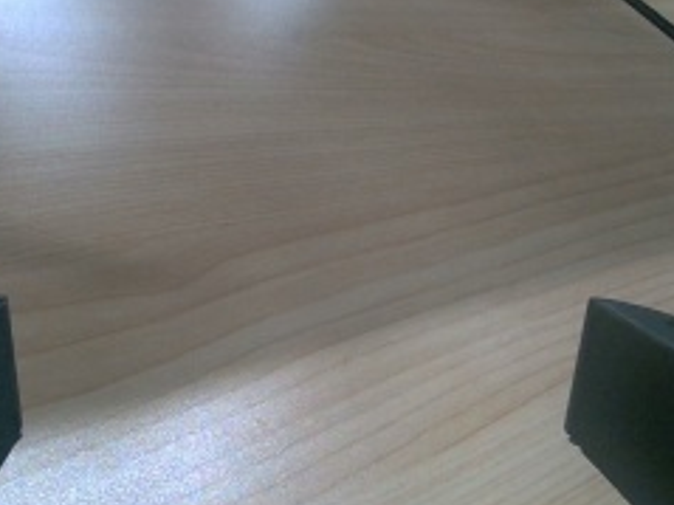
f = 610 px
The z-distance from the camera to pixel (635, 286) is 22.9 cm.
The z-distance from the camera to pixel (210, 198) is 18.0 cm.
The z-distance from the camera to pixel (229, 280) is 16.3 cm.
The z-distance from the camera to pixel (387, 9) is 30.7 cm.
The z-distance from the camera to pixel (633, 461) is 9.5 cm.
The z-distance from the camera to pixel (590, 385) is 10.3 cm.
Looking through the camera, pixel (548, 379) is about 18.3 cm away.
